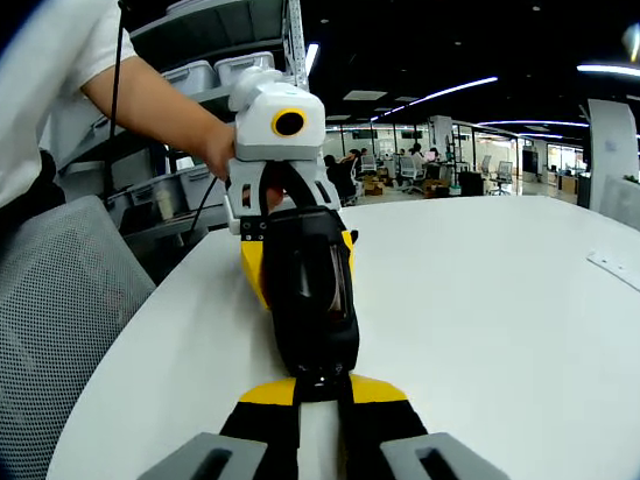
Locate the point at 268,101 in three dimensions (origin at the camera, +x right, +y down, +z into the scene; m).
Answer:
(-0.038, -0.104, 0.162)

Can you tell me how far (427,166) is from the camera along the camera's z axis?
182.36 inches

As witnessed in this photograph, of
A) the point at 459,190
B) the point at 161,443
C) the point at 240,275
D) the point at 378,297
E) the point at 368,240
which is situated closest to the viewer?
the point at 161,443

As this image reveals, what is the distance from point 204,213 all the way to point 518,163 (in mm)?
6450

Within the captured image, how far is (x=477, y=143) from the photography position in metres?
4.784

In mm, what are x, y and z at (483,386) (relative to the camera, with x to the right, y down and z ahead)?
(87, 76, 93)

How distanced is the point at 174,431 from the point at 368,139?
609.6cm

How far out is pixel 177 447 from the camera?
0.241 ft

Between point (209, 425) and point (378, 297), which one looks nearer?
point (209, 425)

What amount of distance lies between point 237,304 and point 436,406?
0.181 metres

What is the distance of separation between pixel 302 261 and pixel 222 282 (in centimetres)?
18.1

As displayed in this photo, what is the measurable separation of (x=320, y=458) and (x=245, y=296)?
170 mm

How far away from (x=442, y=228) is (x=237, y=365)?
1.115ft

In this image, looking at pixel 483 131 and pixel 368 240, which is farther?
pixel 483 131

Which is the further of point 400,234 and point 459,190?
point 459,190

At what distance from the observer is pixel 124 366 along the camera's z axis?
128 millimetres

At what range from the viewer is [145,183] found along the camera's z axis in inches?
43.03

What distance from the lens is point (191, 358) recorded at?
5.61 inches

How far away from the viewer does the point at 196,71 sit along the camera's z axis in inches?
34.79

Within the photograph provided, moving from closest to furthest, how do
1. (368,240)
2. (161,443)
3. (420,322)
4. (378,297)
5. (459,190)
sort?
(161,443), (420,322), (378,297), (368,240), (459,190)

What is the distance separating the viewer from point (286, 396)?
0.082m

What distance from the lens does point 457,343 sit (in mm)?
129

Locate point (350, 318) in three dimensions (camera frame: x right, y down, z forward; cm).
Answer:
(1.5, 4.0, 12.0)
